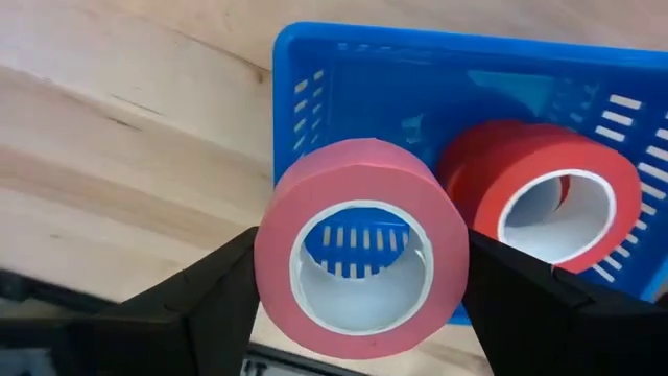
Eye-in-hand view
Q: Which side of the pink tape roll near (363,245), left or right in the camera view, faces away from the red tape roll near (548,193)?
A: Left.
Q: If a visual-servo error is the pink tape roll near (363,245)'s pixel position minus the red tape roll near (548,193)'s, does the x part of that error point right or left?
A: Left.
